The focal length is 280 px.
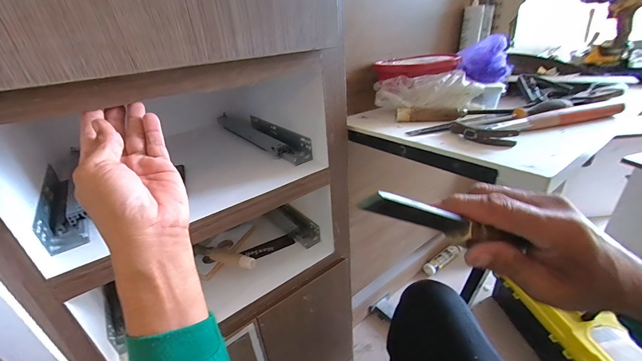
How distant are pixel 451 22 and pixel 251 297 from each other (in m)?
0.890

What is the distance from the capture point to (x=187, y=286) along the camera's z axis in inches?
10.19

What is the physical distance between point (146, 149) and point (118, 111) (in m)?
0.061

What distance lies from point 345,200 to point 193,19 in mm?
412

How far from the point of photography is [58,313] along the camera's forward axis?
1.125 ft

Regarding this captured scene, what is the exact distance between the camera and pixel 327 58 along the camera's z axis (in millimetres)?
457

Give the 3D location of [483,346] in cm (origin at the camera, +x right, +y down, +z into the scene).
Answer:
(26.9, 27.5, 46.6)

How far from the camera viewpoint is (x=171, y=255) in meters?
0.253

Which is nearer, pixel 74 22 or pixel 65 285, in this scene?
pixel 74 22

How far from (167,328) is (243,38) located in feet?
1.066

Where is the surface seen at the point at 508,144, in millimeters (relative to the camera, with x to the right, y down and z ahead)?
(276, -54, 415)

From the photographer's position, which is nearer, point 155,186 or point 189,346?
point 189,346

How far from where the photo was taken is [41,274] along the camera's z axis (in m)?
0.320

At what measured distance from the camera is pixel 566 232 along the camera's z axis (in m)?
0.194

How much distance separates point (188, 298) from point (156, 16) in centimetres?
28.3

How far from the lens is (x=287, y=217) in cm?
74.7

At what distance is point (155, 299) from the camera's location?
0.239 meters

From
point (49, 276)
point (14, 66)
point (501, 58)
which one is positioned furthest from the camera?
point (501, 58)

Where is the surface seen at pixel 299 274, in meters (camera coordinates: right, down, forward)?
(-0.047, 0.202, 0.604)

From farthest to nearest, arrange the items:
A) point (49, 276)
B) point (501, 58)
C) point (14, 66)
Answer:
point (501, 58) → point (49, 276) → point (14, 66)

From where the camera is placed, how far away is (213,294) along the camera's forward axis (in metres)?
0.575

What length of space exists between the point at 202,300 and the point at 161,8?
0.297 m
